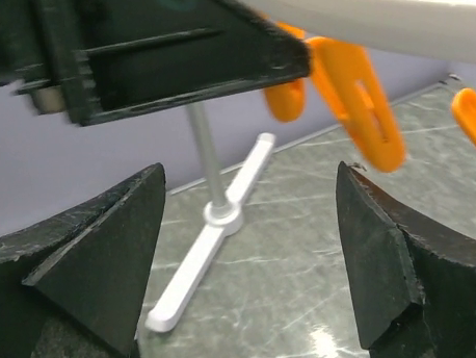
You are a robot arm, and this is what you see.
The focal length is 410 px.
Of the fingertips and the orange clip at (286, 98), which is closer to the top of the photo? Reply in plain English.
The orange clip at (286, 98) is nearer the top of the photo than the fingertips.
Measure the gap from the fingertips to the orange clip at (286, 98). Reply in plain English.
35 millimeters away.
